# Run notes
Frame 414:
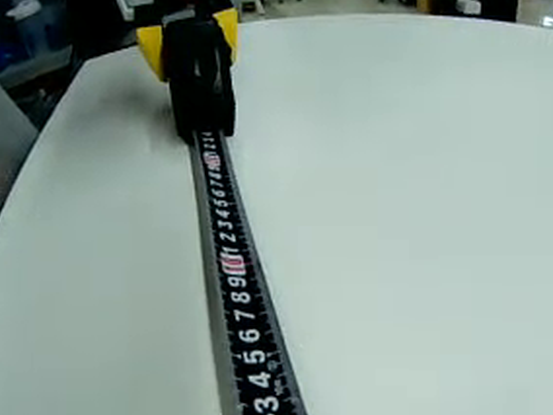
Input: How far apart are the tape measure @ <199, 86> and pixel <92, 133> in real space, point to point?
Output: Approximately 12.9 cm.
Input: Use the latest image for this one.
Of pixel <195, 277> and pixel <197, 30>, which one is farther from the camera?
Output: Pixel <197, 30>.
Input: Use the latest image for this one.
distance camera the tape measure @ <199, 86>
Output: Approximately 27.6 cm.
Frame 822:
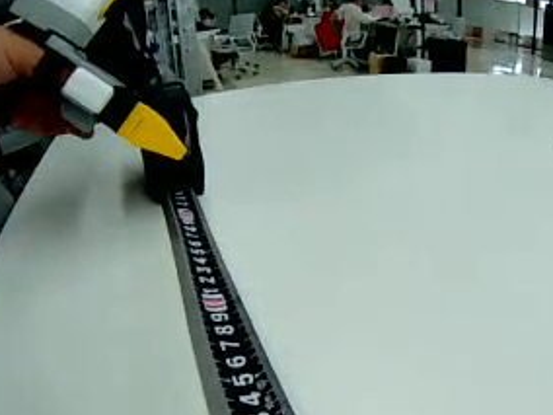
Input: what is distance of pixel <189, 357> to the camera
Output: Approximately 17.2 cm.
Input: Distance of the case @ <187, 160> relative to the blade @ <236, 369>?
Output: Approximately 18.5 cm.
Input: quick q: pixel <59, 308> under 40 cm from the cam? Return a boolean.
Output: True
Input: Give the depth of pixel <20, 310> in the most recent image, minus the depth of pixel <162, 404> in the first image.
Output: 6.9 cm.
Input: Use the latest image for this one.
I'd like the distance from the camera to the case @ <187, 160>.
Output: Approximately 29.9 cm.
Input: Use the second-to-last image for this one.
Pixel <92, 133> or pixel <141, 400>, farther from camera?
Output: Pixel <92, 133>.
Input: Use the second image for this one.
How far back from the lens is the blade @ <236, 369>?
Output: Approximately 15.0 cm.
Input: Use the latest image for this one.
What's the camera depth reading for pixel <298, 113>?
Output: Approximately 51.7 cm.
